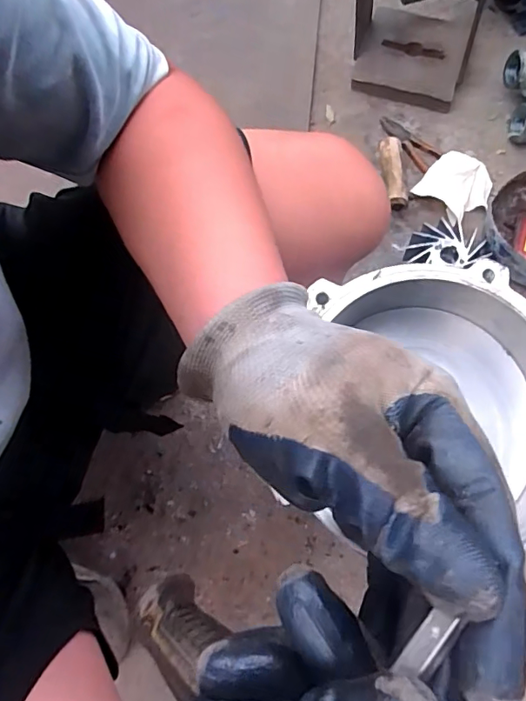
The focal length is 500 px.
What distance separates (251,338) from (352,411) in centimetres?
5.6

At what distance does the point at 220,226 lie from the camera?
0.28 m

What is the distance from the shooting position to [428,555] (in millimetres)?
145

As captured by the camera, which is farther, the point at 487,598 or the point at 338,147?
the point at 338,147

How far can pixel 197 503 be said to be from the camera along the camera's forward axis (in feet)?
2.55

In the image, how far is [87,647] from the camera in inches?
16.04

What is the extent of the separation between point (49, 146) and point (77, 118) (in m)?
0.03

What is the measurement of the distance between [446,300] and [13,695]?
1.362 feet

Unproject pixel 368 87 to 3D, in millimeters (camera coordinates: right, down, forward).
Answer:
(212, -519, 903)

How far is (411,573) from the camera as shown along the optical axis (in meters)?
0.15

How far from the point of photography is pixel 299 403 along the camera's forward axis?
7.07 inches

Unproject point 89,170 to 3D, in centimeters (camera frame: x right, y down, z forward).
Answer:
(-10.8, -12.0, 33.1)

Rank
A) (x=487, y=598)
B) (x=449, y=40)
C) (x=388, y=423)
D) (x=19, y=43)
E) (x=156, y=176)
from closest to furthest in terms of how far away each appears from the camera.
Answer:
(x=487, y=598) < (x=388, y=423) < (x=19, y=43) < (x=156, y=176) < (x=449, y=40)

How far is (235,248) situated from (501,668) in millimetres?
221

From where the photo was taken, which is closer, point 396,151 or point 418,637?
point 418,637

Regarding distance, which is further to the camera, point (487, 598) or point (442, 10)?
point (442, 10)

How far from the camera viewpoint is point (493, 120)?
850 mm

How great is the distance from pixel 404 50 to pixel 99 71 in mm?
826

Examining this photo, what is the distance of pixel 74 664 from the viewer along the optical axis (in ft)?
1.28

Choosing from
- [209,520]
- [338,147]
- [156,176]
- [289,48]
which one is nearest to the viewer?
[156,176]

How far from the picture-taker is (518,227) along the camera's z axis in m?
0.80

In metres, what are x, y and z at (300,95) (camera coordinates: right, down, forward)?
(0.089, -0.556, 1.020)

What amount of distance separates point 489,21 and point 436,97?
26.0 cm
